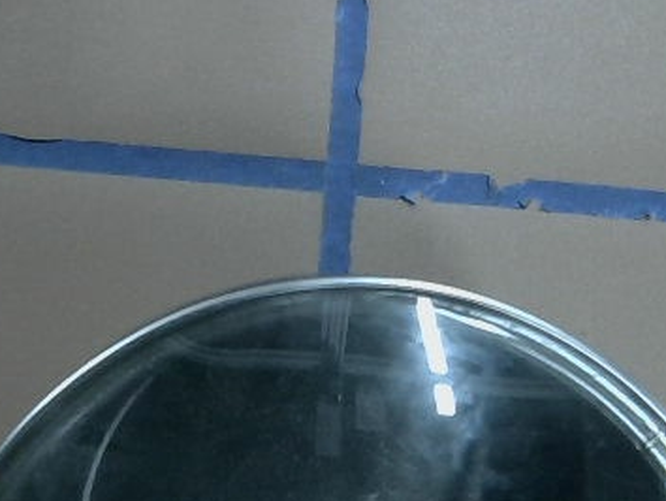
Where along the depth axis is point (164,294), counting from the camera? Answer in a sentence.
The camera is 269 millimeters from point (164,294).

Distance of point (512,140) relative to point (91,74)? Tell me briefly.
About 132 millimeters apart.

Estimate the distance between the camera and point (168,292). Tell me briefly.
269 millimeters, roughly.

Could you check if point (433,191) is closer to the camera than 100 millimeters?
Nope.

